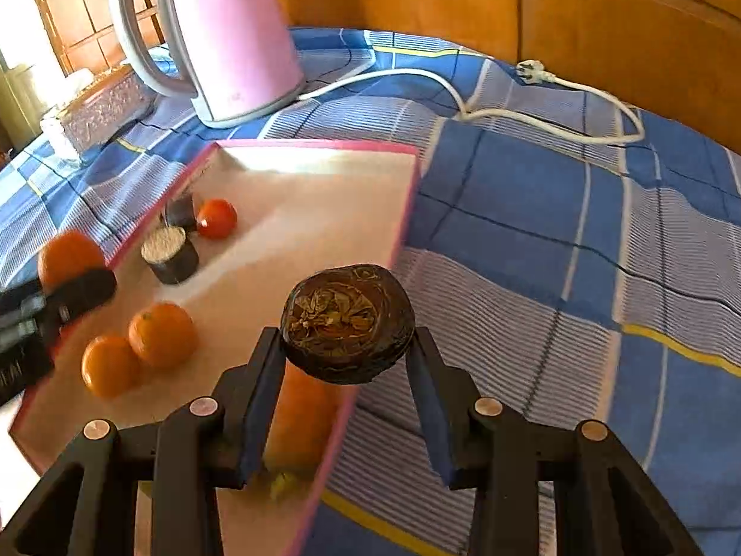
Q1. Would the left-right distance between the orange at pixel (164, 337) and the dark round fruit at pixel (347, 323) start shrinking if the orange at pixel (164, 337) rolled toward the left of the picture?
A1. No

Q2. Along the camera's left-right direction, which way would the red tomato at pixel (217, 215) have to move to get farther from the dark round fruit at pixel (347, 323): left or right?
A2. Left

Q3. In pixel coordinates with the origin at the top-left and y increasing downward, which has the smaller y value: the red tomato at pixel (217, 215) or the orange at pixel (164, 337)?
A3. The red tomato

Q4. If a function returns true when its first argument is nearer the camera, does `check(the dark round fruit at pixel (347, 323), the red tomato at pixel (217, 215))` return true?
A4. Yes

